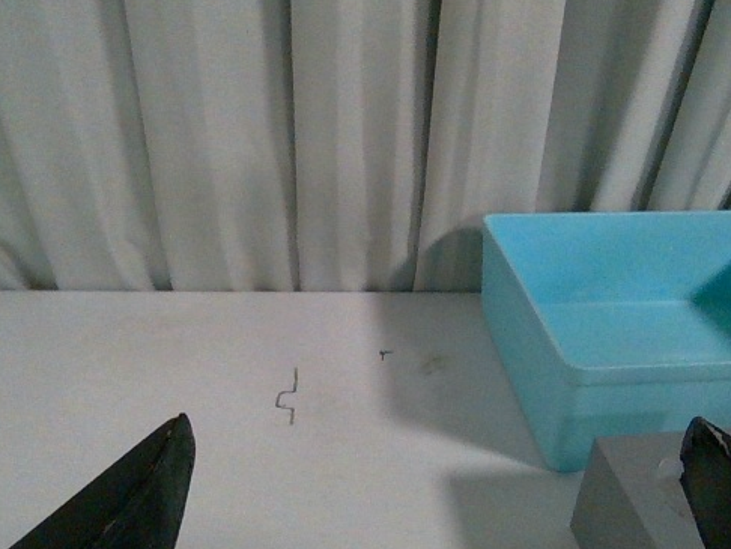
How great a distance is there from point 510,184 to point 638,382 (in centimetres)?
24.8

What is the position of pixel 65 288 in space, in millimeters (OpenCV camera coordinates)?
(-309, 14, 619)

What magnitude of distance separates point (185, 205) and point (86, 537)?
1.731 ft

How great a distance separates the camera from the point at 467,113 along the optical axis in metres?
0.523

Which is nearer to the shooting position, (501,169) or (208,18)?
(208,18)

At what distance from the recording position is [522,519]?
390mm

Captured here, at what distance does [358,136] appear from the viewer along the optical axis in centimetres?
53.9

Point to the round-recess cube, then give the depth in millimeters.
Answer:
[629,531], 305 millimeters

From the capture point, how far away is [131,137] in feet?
1.789

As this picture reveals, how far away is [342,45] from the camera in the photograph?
492mm

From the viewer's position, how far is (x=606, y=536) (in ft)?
1.086

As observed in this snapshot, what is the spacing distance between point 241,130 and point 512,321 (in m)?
0.286

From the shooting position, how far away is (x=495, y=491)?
0.411 meters

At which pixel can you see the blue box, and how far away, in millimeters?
[552,348], 396 millimeters

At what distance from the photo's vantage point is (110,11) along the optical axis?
1.603 ft

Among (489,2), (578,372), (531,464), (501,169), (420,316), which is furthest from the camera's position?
(420,316)

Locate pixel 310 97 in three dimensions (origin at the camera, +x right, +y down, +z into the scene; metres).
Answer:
(-0.046, -0.150, 0.516)

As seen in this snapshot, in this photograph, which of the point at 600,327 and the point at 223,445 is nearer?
the point at 223,445

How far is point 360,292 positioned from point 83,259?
281mm
